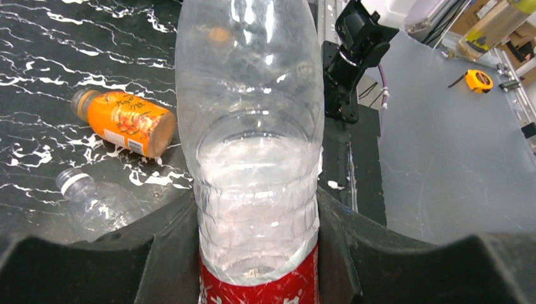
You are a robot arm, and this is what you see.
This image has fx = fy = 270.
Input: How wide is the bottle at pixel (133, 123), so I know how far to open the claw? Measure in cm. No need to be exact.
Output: 6 cm
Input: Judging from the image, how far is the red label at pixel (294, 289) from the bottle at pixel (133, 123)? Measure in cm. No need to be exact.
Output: 28 cm
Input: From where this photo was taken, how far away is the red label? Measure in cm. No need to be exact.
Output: 10 cm
